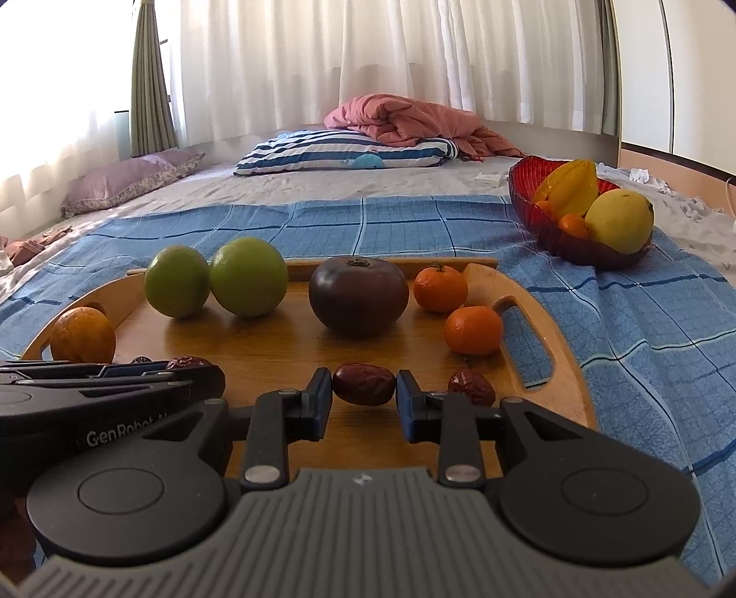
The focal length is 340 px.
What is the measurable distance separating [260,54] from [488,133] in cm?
110.0

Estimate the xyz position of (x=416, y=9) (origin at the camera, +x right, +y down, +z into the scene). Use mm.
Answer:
(242, -1281, 1145)

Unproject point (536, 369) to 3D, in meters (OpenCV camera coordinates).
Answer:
(0.097, 0.043, 0.173)

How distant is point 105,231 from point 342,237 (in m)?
0.472

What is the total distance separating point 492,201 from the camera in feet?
1.610

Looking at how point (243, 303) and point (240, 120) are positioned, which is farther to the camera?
point (240, 120)

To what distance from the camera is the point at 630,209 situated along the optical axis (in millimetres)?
282

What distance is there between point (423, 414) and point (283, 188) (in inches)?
30.07

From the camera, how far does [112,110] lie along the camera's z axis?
1.096m

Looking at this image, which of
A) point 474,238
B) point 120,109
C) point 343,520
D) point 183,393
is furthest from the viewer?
point 120,109

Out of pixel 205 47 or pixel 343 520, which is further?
pixel 205 47

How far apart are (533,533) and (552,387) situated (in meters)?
0.127

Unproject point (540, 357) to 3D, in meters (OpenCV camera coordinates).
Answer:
(0.102, 0.037, 0.178)

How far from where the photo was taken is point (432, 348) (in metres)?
0.212

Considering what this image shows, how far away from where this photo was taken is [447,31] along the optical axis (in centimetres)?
116.2

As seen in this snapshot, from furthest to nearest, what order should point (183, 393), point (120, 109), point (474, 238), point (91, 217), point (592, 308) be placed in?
point (120, 109) > point (91, 217) > point (474, 238) > point (592, 308) > point (183, 393)

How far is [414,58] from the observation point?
127.6 cm

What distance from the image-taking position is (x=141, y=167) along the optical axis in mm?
1125

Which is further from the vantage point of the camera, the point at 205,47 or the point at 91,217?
the point at 205,47

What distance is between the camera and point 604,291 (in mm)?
269

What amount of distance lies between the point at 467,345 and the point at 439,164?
891 mm

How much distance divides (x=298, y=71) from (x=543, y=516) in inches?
66.92

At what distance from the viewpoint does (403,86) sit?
1326 millimetres
